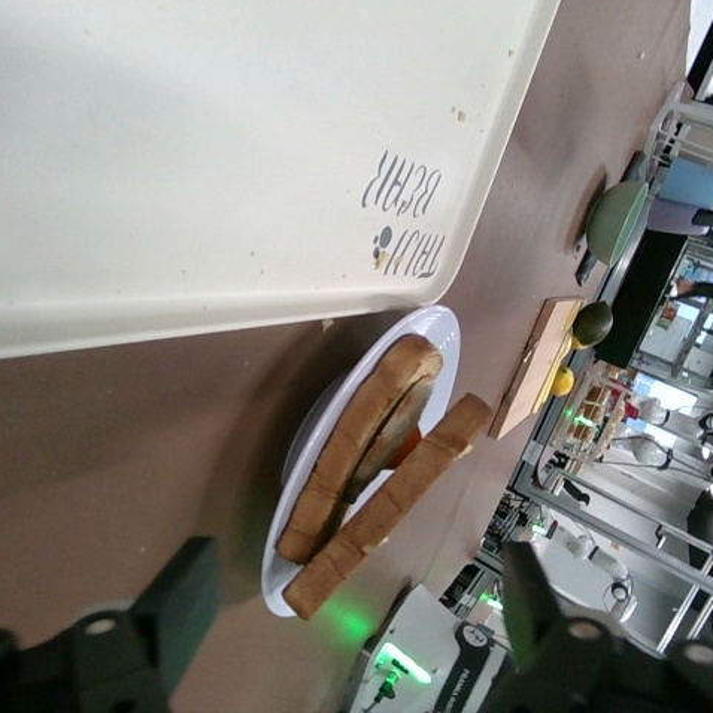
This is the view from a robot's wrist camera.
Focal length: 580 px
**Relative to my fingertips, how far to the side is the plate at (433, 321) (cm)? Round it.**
Relative to the jaws, the side-to-side position of the plate at (433, 321) is 3 cm right.

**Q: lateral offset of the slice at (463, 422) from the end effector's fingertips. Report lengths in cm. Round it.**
The horizontal offset in the image from the tool tip to the slice at (463, 422) is 4 cm right.

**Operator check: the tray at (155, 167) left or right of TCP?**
The lateral correction needed for the tray at (155, 167) is to the left.

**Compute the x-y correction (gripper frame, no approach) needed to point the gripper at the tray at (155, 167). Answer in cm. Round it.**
The alignment correction needed for the tray at (155, 167) in the gripper frame is 6 cm left and 12 cm up.

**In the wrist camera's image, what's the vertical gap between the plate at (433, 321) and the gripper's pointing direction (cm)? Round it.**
The up/down offset of the plate at (433, 321) from the tool axis, in the gripper frame, is 7 cm up.

